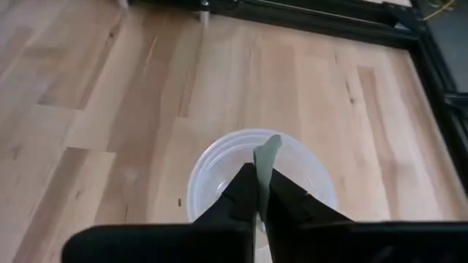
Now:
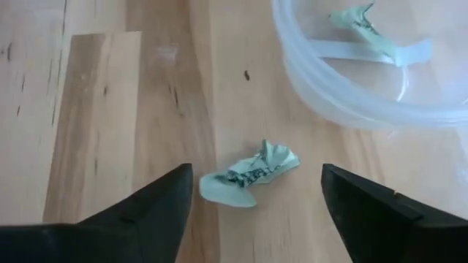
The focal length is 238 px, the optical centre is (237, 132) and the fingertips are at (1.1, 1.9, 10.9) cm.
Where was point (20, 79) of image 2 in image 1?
[15, 177]
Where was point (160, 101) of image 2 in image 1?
[114, 211]
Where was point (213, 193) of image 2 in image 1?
out of view
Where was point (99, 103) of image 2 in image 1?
[70, 204]
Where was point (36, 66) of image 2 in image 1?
[32, 167]
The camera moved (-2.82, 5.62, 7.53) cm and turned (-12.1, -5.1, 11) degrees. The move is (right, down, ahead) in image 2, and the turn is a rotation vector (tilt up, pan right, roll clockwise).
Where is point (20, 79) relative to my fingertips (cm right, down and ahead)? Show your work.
Match in image 1: (15, 177)
Lens distortion: small
Without the rotation = (15, 177) rotated by (12.1, 5.1, -11) degrees = (64, 160)
Disparity in y = 160 - 79 = 81 px
Pixels from centre = 160 - 132 = 28 px
Depth = (focal length × move down - pixels from centre × move ahead) / disparity = (238 × 5.62 - 28 × 7.53) / 81 = (1337.56 - 210.84) / 81 = 1126.72 / 81 = 13.9 cm
Right of the camera ≈ -12.9 cm
Down from the camera ≈ -3.2 cm
From the fingertips = (right, down, depth) - fingertips = (-12.9, -3.2, 13.9) - (1.1, 1.9, 10.9) = (-14.0, -5.1, 3.0) cm
Between the fingers? no
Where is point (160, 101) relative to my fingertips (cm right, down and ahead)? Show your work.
Match in image 1: (114, 211)
Lens distortion: small
Without the rotation = (114, 211) rotated by (12.1, 5.1, -11) degrees = (156, 174)
Disparity in y = 174 - 101 = 73 px
Pixels from centre = 174 - 132 = 42 px
Depth = (focal length × move down - pixels from centre × move ahead) / disparity = (238 × 5.62 - 42 × 7.53) / 73 = (1337.56 - 316.26) / 73 = 1021.3 / 73 = 14.0 cm
Right of the camera = (x - centre x) × depth / focal length = (160 - 237) × 14.0 / 238 = -4.5 cm
Down from the camera = (y - centre y) × depth / focal length = (101 - 132) × 14.0 / 238 = -1.8 cm
From the fingertips = (right, down, depth) - fingertips = (-4.5, -1.8, 14.0) - (1.1, 1.9, 10.9) = (-5.6, -3.7, 3.1) cm
Between the fingers? no
